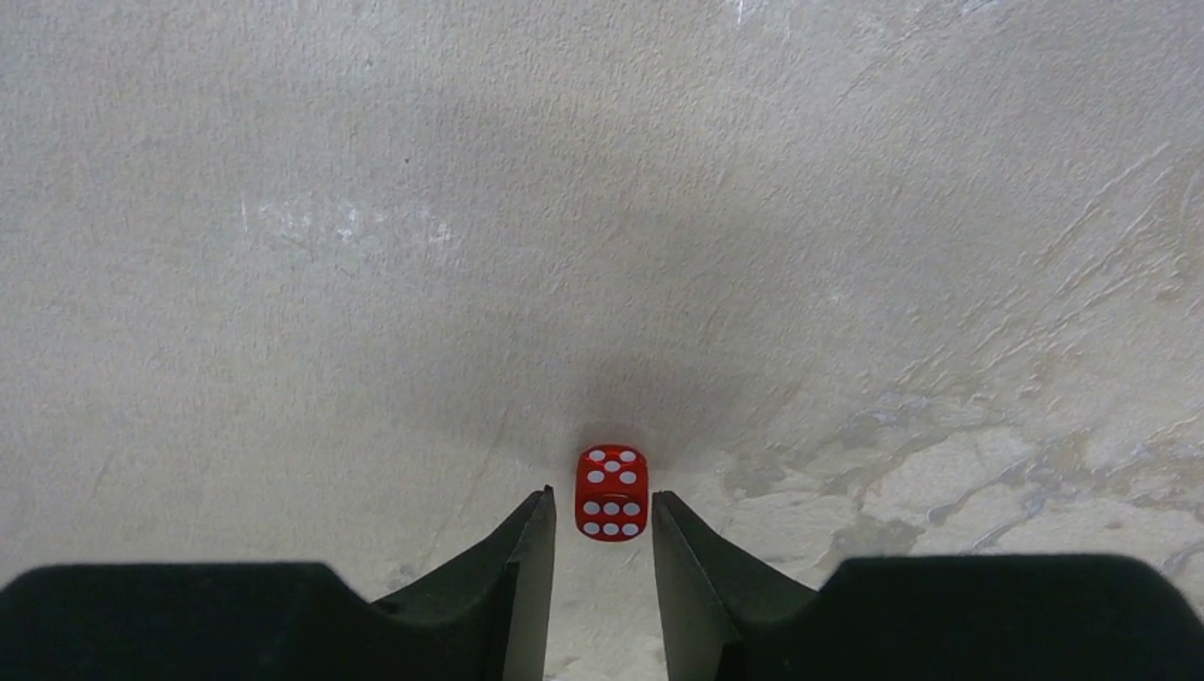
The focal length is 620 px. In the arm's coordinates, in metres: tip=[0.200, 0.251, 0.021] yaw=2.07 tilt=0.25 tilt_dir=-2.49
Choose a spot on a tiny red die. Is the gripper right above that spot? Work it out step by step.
Tiny red die: pixel (612, 467)
Where the gripper would land: (604, 476)
Gap right in the image: about 0.002 m
Gap up in the image: about 0.001 m
Image right, in the arm's axes = (cos(yaw), sin(yaw)) = (cos(2.07), sin(2.07)) = (-0.479, 0.878)
Image up, in the arm's axes = (-sin(yaw), cos(yaw)) = (-0.878, -0.479)
Move = gap right * image right + gap up * image up = 0.002 * (-0.479, 0.878) + 0.001 * (-0.878, -0.479) = (-0.002, 0.001) m
Goal = tip + move = (0.200, 0.251) + (-0.002, 0.001) = (0.198, 0.252) m
Length of the move = sqrt((-0.002)^2 + 0.001^2) = 0.002 m
Lined up (within 0.02 m)? 0.002 < 0.02, so yes
